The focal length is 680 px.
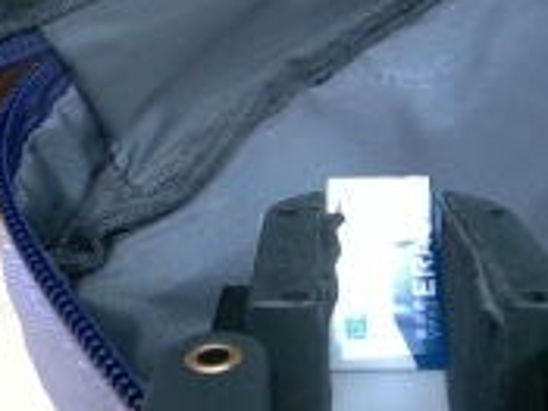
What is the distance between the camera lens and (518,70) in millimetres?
163

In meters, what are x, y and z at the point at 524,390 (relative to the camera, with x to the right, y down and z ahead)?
(0.028, 0.021, 0.075)

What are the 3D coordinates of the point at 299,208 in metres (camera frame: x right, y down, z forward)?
(0.004, 0.001, 0.107)

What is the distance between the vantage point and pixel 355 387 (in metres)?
0.094

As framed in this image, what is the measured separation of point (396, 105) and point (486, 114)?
0.84 inches

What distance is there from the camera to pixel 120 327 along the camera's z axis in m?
0.130

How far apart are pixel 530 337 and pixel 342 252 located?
0.127ft

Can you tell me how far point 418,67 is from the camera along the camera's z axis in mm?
164

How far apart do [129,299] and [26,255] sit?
3.7cm

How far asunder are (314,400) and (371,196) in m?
0.046

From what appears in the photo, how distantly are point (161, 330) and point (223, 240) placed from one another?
0.87 inches

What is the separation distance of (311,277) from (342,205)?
1.36 inches

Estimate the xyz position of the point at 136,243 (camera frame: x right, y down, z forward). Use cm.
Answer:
(-2.7, 0.8, 13.9)

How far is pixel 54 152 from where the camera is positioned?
0.128 m

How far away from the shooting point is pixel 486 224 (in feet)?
0.304

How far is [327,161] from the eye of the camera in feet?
0.491

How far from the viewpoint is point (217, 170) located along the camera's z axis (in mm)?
148

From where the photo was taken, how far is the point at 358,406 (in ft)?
0.303
